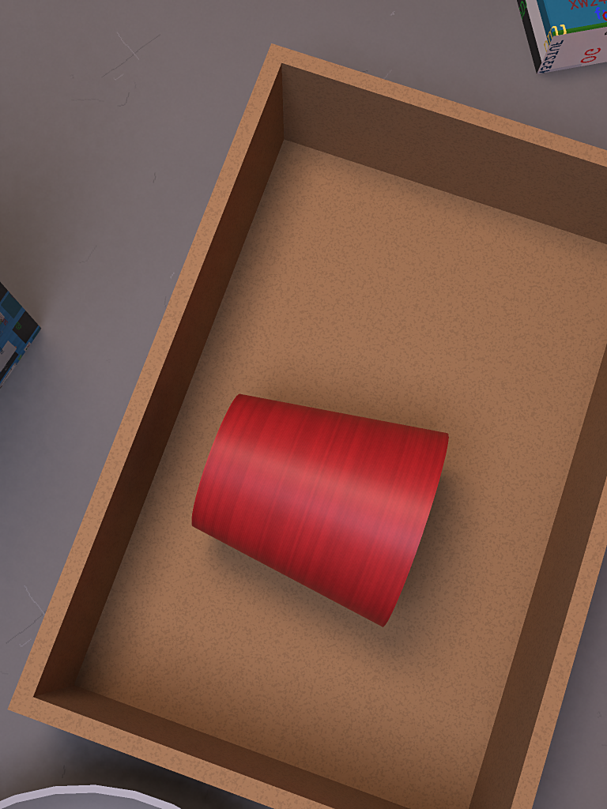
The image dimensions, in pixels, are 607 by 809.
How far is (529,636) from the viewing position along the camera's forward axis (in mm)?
441

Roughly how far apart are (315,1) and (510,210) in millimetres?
155

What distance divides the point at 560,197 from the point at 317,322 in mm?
129

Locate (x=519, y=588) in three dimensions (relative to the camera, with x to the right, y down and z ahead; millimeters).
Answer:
(100, 85, 465)

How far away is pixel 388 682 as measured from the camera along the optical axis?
1.496ft

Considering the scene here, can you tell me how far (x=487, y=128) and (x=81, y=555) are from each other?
0.25 meters

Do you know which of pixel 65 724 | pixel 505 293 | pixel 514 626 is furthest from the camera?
pixel 505 293

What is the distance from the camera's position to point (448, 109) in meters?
0.44

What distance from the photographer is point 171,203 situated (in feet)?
1.67

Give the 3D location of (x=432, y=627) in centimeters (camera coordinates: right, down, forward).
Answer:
(5.9, 10.3, 46.1)

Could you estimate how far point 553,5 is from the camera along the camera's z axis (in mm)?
491

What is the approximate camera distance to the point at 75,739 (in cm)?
45.3

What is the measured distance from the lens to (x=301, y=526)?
39.5 cm

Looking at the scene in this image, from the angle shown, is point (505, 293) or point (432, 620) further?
point (505, 293)

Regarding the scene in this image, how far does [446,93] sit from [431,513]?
0.718 ft

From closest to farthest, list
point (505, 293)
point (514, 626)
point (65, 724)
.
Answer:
point (65, 724) → point (514, 626) → point (505, 293)

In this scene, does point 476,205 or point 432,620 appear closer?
point 432,620

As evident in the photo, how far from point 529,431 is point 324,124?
178 millimetres

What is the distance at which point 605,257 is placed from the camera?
49.9 cm

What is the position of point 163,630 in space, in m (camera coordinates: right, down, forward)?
(-0.064, 0.104, 0.461)

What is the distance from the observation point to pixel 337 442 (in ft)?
1.32

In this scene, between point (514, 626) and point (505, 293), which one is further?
point (505, 293)

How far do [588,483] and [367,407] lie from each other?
0.363 feet
